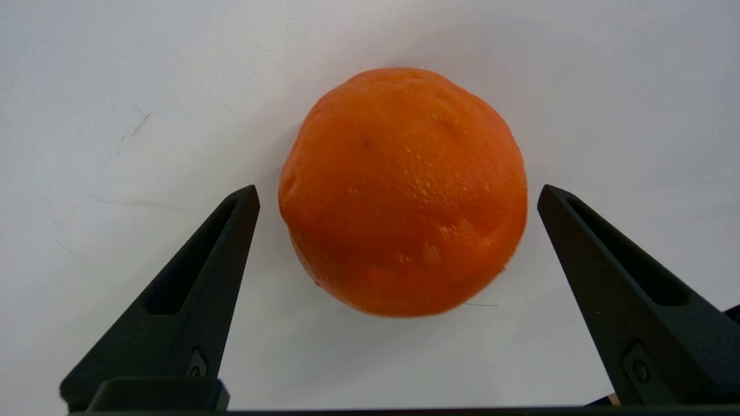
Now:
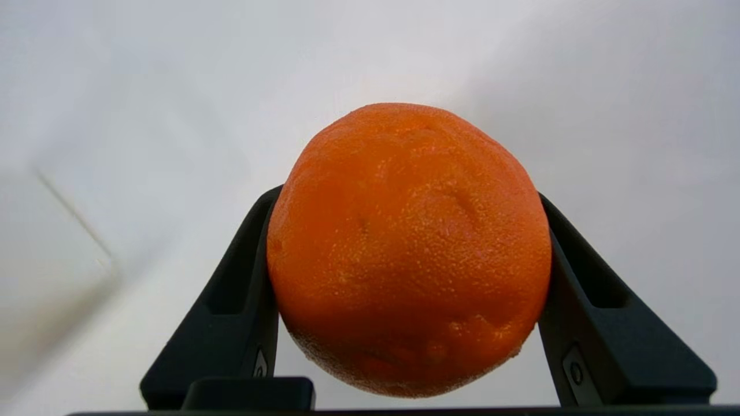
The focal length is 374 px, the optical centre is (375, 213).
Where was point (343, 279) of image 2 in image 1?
moved
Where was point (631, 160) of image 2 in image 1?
out of view
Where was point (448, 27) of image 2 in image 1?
out of view
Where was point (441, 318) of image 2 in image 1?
on the gripper
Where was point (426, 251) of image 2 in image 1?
moved
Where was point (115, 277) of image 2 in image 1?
out of view
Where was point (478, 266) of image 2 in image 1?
on the gripper
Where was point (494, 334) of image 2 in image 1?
on the gripper
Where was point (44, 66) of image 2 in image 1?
out of view
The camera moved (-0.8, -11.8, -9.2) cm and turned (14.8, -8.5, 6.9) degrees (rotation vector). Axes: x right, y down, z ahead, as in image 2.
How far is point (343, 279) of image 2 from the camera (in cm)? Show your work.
Match in image 1: it moved, so can't triangulate
Estimated depth ≈ 7.0 cm
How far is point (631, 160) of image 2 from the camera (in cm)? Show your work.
Match in image 1: out of view, so can't triangulate
Estimated depth ≈ 21.2 cm
